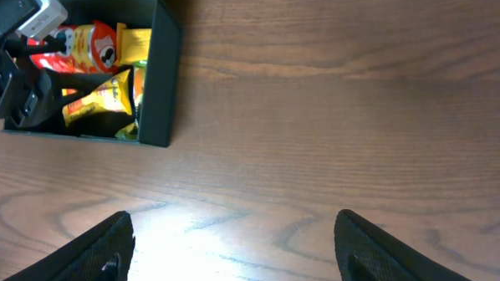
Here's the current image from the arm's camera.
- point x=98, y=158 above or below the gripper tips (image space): above
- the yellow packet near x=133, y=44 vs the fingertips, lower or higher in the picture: higher
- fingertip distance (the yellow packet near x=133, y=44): 14.0 inches
